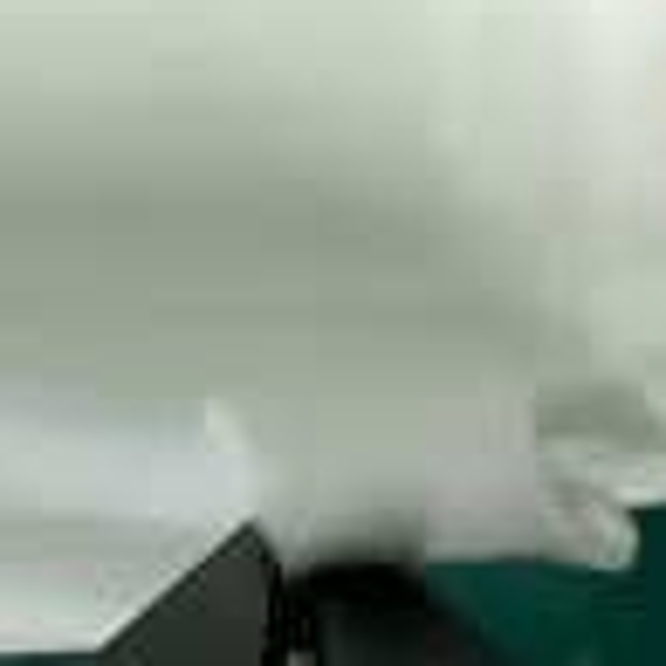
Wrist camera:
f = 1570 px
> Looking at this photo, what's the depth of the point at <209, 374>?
252mm
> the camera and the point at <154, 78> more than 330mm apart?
Nope
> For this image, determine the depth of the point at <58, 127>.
241mm
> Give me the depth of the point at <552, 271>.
242mm
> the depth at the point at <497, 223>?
238mm
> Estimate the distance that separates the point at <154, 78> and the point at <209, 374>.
48mm
